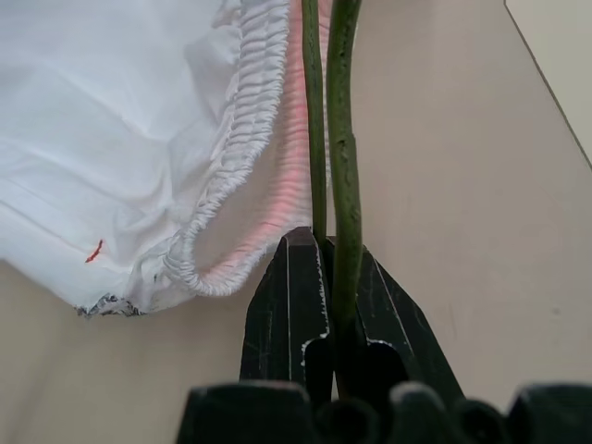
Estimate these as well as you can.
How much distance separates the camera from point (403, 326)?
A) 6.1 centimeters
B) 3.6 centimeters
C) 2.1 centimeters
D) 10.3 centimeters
A
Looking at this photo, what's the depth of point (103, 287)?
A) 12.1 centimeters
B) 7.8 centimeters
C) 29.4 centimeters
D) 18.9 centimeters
A
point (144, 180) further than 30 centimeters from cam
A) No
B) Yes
A
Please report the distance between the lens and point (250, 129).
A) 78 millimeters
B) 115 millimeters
B
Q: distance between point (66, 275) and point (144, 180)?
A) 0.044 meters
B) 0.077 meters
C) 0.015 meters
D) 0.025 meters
A
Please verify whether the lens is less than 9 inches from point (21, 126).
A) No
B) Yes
B
